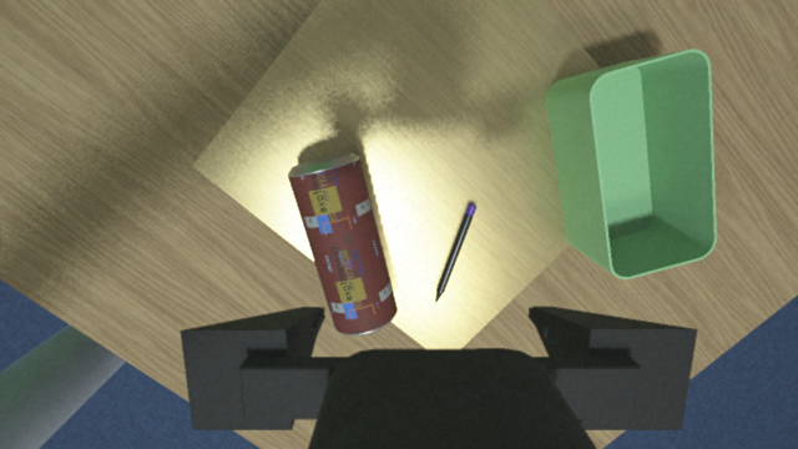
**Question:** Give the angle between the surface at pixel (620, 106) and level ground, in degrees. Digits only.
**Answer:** 0

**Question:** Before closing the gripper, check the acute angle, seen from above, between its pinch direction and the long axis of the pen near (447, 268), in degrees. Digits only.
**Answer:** 72

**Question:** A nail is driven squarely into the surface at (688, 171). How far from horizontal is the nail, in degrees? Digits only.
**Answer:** 0

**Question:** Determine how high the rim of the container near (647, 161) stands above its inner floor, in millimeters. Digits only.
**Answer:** 64

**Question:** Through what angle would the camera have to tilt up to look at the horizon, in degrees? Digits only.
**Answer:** 73

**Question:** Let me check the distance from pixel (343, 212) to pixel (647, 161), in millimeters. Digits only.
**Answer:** 253

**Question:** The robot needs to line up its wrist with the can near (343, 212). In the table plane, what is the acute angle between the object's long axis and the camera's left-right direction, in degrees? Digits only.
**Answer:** 77

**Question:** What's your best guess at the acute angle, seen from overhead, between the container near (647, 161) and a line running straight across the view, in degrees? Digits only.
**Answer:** 75

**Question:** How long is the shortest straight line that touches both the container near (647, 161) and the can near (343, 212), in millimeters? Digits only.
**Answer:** 150

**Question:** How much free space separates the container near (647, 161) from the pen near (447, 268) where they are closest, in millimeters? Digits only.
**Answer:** 70

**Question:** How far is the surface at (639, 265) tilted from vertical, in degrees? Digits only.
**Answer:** 0

